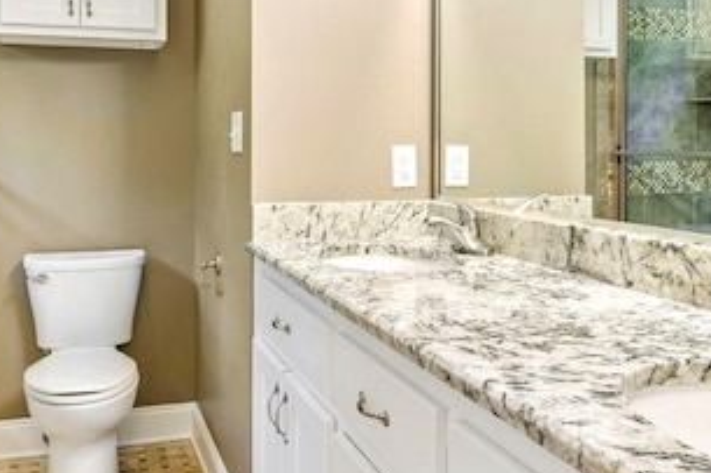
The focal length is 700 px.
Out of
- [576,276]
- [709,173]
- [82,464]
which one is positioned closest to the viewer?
[709,173]

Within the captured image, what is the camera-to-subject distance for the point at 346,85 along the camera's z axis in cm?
193

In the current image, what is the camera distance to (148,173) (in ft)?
8.90

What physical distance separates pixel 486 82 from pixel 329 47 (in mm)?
435

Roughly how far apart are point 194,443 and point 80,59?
5.13ft

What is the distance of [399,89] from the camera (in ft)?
6.52

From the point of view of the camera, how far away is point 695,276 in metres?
1.23

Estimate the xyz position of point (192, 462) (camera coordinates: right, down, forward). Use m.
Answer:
(-0.61, 0.82, 2.67)

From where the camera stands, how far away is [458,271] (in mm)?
1559

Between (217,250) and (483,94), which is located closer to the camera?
(483,94)

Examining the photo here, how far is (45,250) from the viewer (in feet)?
8.53

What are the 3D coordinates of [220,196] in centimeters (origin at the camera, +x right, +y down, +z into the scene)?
(-45, -14, 226)

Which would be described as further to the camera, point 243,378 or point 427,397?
point 243,378

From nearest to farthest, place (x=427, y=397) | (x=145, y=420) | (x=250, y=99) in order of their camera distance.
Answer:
(x=427, y=397) < (x=250, y=99) < (x=145, y=420)

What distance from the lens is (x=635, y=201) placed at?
1426 millimetres

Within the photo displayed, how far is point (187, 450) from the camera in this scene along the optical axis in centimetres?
277

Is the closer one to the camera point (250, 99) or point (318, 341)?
point (318, 341)

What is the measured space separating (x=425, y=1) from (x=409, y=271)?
2.77ft

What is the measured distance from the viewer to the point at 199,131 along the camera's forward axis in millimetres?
2648

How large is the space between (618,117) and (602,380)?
0.82m

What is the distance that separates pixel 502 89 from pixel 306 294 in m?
0.79

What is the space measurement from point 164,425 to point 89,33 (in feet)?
5.07

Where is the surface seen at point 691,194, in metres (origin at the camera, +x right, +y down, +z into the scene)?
(0.60, -0.08, 1.30)
